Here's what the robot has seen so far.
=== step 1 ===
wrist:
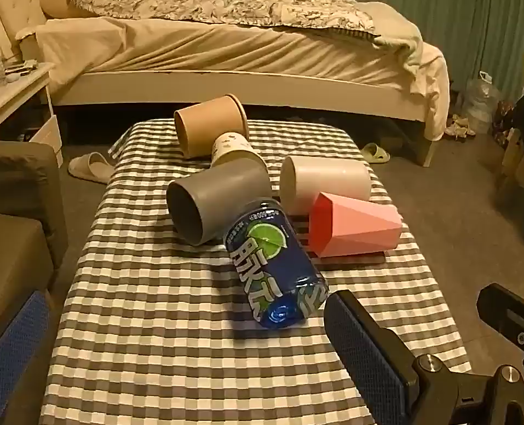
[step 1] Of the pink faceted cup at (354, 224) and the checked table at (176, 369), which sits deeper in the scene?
pink faceted cup
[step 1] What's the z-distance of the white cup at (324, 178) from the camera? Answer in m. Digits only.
0.377
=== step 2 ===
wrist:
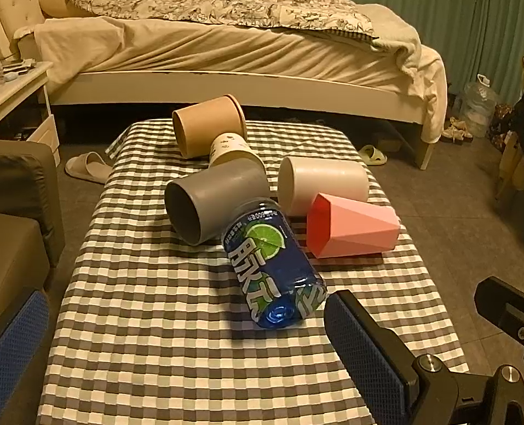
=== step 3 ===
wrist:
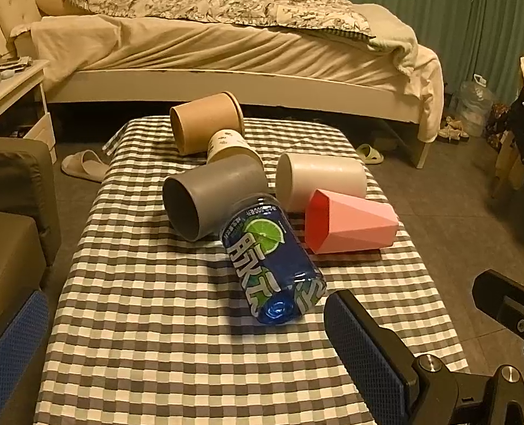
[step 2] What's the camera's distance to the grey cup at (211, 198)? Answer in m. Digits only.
0.324
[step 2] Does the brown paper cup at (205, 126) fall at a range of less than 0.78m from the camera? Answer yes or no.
yes
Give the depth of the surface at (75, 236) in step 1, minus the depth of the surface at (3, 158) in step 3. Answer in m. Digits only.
0.427
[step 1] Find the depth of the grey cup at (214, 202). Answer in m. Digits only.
0.324
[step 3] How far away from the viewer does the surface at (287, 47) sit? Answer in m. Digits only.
1.223
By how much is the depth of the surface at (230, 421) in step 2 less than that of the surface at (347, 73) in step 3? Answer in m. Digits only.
1.099
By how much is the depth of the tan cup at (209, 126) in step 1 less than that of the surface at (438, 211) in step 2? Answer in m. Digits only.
0.937
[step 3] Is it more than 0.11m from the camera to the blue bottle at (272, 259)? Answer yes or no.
yes
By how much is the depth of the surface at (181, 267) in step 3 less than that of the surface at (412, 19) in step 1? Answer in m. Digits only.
2.234
